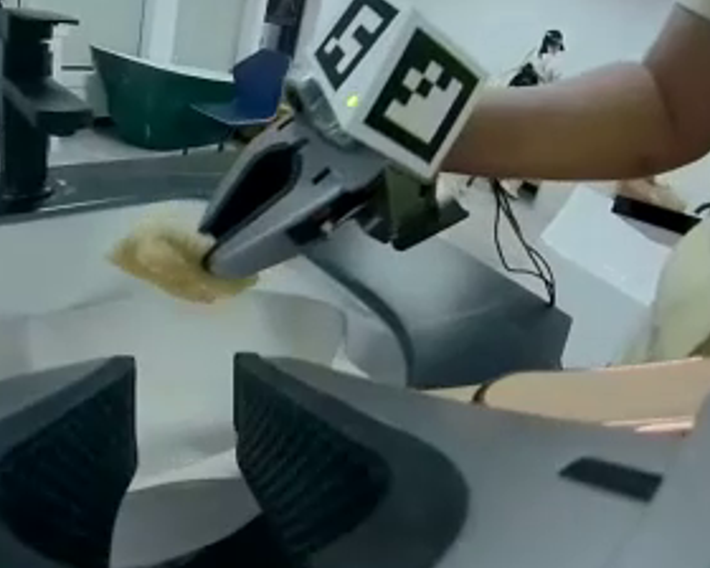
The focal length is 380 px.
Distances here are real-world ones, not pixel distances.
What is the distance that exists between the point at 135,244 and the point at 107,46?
300.1cm

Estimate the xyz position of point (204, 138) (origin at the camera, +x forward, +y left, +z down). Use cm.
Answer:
(232.1, 97.0, -97.1)

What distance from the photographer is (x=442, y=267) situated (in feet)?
1.53

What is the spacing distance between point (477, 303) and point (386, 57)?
12.15 inches

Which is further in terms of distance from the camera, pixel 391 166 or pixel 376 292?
pixel 376 292

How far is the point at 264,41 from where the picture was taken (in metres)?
3.29

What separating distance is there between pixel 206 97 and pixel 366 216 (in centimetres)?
233.5

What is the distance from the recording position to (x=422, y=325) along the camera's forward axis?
1.190 ft

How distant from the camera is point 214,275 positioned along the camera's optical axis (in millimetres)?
233

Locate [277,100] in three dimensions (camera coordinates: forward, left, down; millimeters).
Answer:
(2070, 396, -1066)

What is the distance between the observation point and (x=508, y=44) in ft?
13.39

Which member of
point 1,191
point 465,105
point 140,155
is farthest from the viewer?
point 140,155

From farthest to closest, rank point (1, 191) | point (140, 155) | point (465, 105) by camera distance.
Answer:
point (140, 155)
point (1, 191)
point (465, 105)

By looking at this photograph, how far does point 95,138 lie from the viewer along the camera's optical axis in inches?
80.05

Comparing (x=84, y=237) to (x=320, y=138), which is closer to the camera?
(x=320, y=138)

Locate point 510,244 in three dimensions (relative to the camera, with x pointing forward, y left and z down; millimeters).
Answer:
(3122, -1192, -256)

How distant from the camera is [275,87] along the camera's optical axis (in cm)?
205.4

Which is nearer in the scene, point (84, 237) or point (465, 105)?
point (465, 105)

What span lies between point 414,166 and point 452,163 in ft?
0.24

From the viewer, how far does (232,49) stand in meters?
2.92

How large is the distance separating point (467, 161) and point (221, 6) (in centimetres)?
339.8

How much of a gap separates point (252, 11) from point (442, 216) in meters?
3.50

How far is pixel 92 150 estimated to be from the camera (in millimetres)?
1900
